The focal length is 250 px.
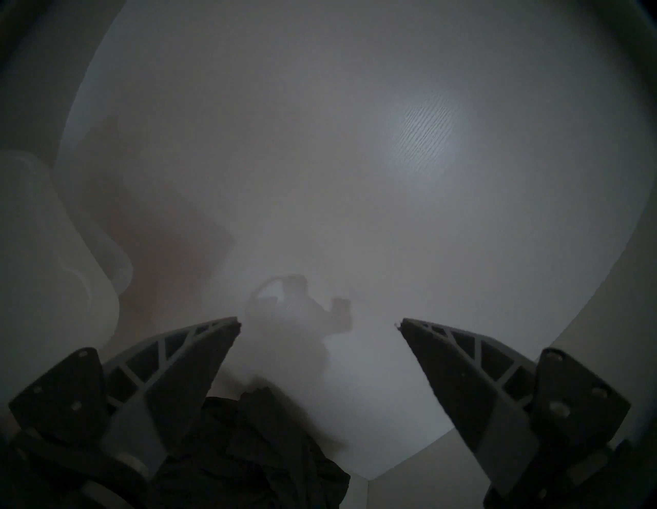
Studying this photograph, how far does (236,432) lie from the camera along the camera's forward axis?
319 mm

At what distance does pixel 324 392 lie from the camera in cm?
40.6

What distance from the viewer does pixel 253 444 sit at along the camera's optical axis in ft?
1.011

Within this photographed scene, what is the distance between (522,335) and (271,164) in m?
0.429

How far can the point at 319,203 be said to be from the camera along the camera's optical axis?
33.7 cm

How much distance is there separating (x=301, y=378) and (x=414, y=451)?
0.252m

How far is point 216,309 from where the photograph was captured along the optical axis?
16.20 inches

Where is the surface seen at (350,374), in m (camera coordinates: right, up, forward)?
(0.041, -0.197, 0.387)

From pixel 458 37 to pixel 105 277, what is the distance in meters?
0.462

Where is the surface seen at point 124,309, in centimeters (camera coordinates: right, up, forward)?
(-38.9, -11.3, 43.6)

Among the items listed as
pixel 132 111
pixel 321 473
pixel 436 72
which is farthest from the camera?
pixel 132 111

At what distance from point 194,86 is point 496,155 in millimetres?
427

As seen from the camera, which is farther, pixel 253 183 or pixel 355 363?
pixel 355 363

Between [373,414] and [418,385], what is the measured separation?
0.319ft

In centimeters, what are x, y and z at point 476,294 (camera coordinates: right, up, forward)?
(20.4, -5.8, 32.0)

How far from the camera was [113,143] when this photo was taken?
0.384m

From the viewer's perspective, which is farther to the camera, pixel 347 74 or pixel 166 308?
pixel 166 308

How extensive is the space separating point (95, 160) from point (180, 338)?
54.4 centimetres

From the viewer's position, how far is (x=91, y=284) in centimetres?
18.0

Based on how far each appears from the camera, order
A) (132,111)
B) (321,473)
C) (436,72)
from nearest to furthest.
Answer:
(436,72)
(321,473)
(132,111)

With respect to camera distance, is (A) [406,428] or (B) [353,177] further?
(A) [406,428]

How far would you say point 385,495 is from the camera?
1.230 ft

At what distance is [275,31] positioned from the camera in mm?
293
